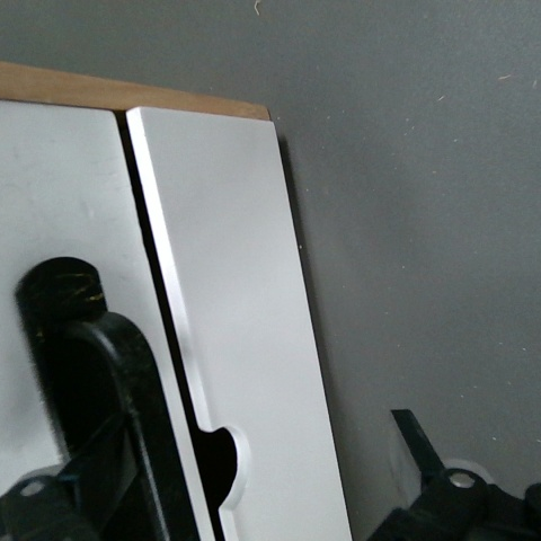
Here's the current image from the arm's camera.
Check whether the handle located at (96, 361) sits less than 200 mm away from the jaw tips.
yes
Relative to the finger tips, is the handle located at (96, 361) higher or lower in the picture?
higher
